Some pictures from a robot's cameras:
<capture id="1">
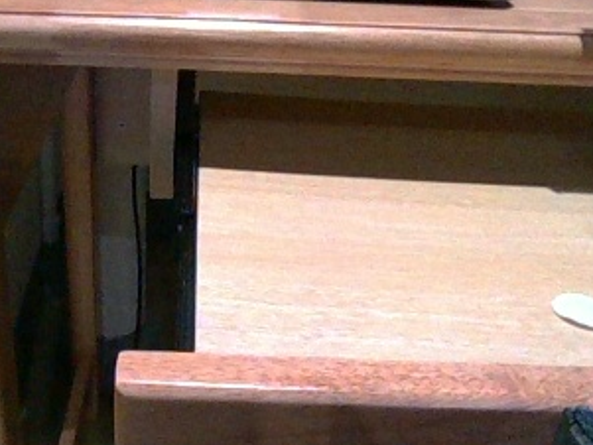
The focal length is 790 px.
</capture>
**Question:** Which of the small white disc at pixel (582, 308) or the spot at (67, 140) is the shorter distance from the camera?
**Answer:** the small white disc at pixel (582, 308)

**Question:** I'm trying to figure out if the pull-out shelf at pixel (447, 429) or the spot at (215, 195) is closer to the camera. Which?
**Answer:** the pull-out shelf at pixel (447, 429)

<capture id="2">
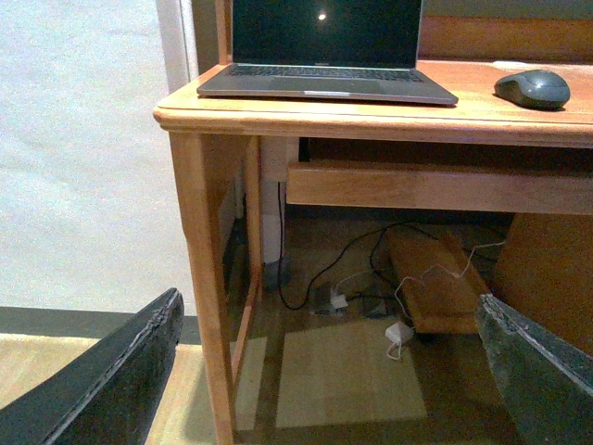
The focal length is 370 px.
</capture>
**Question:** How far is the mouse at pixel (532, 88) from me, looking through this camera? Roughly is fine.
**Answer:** around 41 centimeters

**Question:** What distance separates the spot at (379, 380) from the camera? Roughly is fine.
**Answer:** around 95 centimeters

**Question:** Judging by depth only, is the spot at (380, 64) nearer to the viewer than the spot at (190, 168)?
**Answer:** no

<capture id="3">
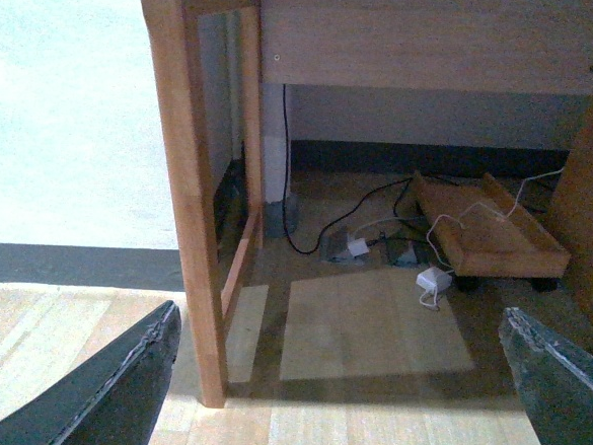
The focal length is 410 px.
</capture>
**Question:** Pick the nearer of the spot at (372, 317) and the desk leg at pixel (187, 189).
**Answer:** the desk leg at pixel (187, 189)

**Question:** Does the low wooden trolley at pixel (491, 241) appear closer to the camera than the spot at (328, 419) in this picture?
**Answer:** no

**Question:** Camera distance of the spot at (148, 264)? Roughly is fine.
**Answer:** around 84 centimeters

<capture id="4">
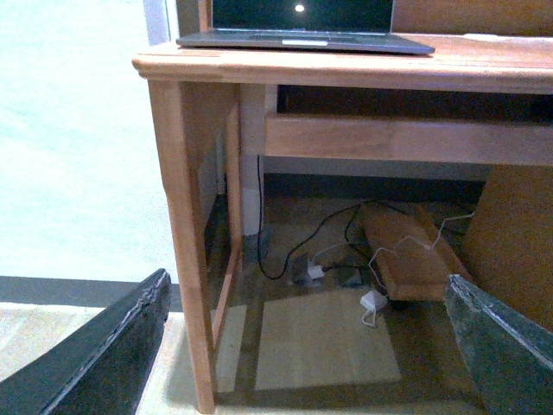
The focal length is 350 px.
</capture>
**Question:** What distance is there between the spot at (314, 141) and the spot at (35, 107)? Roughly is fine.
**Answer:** around 61 centimeters

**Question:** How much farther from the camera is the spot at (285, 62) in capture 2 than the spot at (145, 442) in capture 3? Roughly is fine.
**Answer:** 50 centimeters

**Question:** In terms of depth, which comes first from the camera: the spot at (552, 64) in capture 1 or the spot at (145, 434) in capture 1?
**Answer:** the spot at (145, 434) in capture 1

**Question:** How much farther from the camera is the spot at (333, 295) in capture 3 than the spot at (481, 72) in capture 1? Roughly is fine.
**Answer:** 51 centimeters

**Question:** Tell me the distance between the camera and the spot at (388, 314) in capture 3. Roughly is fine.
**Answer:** around 86 centimeters

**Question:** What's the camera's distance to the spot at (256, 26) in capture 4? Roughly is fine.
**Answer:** around 57 centimeters

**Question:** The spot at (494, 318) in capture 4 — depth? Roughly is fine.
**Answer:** around 8 centimeters

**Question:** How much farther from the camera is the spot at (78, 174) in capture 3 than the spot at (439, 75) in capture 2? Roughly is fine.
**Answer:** 16 centimeters

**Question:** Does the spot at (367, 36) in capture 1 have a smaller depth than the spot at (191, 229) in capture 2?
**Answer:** yes

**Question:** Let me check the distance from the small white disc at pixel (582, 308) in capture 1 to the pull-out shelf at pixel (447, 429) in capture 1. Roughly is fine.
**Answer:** around 11 centimeters

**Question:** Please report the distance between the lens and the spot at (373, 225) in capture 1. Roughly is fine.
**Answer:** around 38 centimeters

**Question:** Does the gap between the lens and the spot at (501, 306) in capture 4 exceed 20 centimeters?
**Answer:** no

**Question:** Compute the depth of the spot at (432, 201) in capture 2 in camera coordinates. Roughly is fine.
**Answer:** around 42 centimeters

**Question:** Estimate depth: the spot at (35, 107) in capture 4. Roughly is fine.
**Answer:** around 68 centimeters

